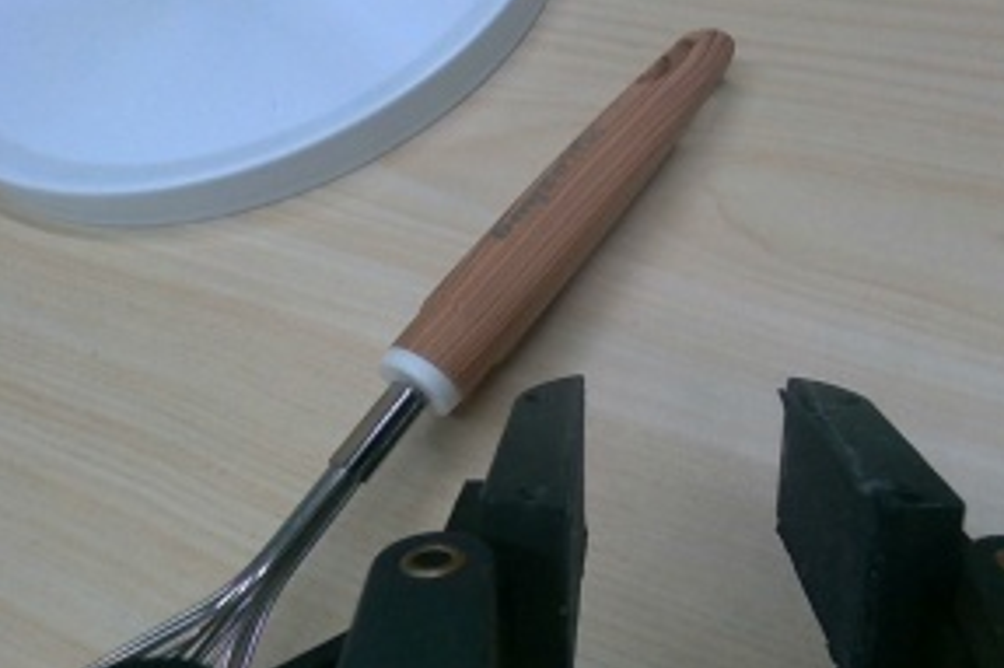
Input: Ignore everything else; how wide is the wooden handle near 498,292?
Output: Approximately 1.8 cm.
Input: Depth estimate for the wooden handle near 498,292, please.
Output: Approximately 15.4 cm.
